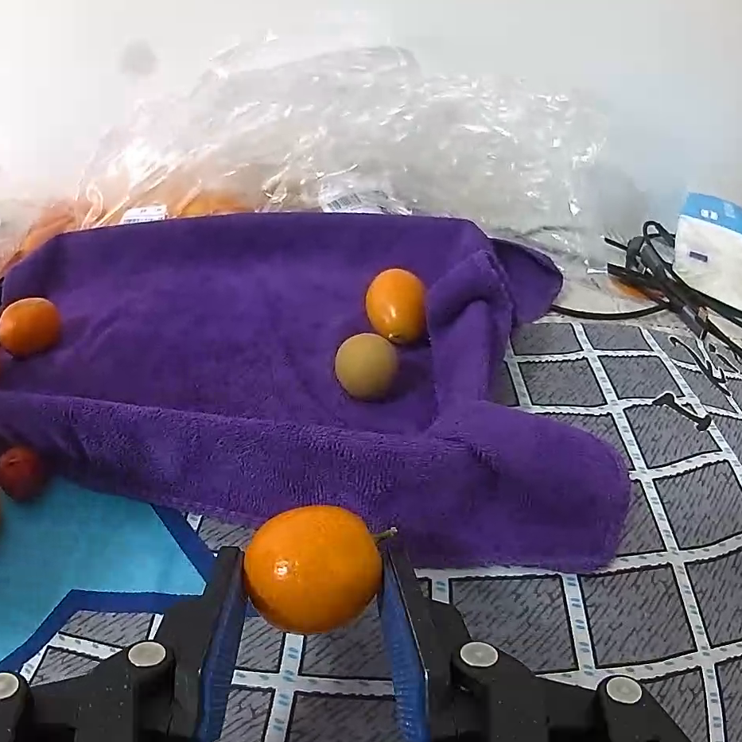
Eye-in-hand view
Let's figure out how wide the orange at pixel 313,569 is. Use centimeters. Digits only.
3.2

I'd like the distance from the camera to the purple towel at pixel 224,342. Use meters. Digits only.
0.248

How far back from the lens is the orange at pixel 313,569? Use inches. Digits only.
4.0

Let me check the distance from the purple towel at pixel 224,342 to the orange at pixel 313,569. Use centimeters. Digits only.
17.1

